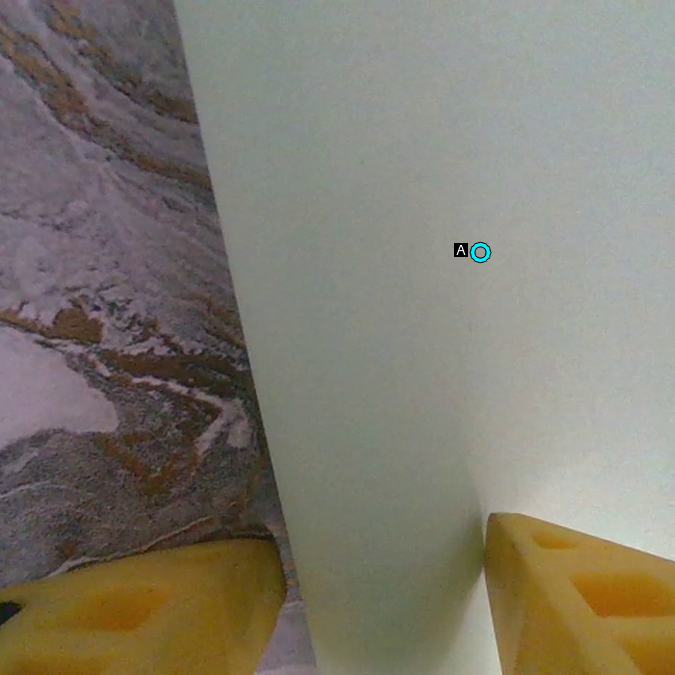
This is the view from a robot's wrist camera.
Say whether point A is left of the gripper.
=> no
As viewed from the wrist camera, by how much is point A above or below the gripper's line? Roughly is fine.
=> up 5 centimetres
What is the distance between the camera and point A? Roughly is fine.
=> 8 centimetres
